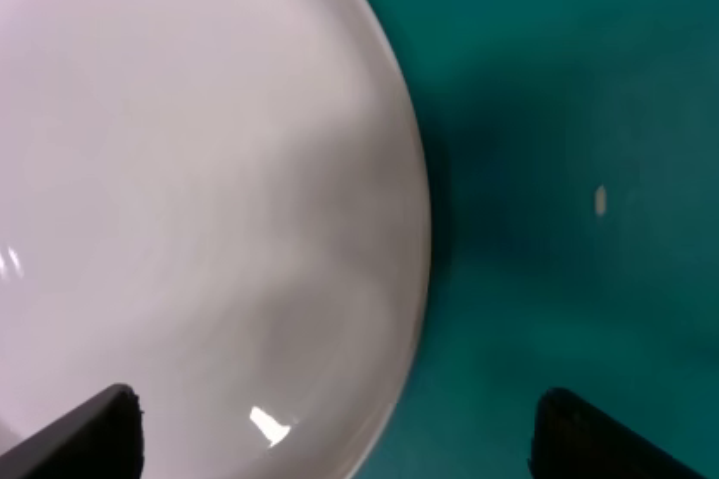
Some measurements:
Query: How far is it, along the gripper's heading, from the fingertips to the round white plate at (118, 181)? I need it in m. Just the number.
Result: 0.080
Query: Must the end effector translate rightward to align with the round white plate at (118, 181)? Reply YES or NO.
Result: NO
